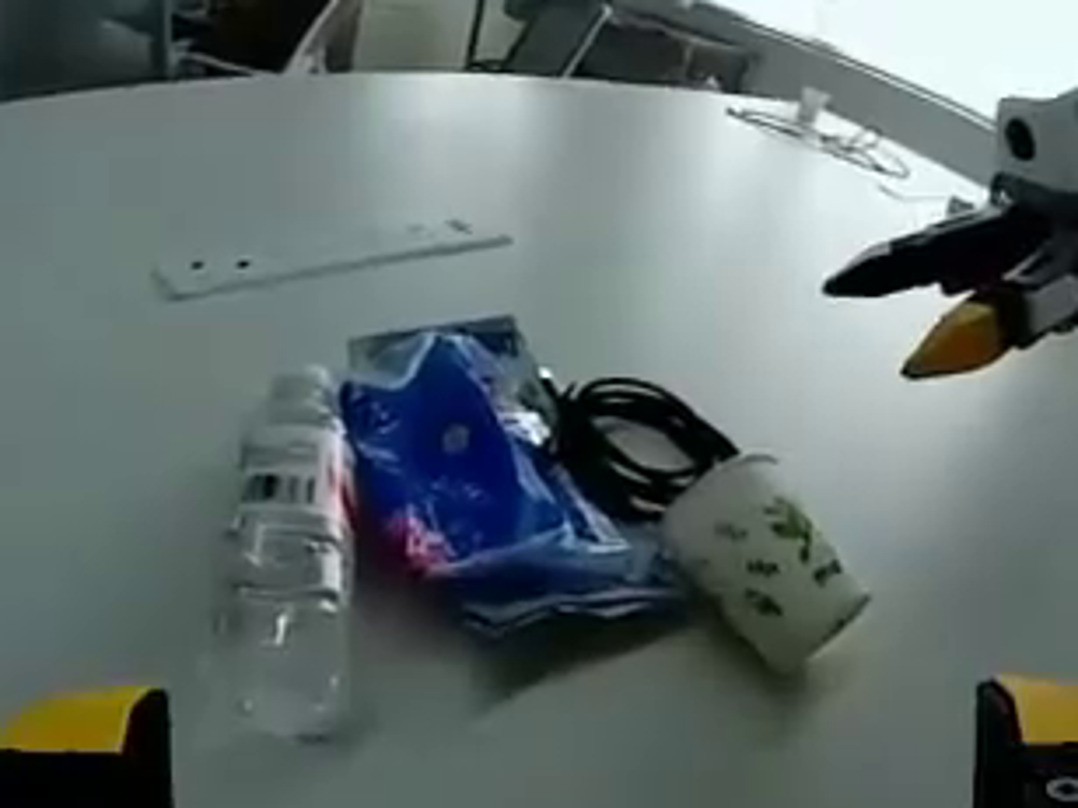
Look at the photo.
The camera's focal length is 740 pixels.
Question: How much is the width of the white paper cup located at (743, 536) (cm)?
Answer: 5.4 cm

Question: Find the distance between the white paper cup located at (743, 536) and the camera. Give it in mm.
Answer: 300 mm

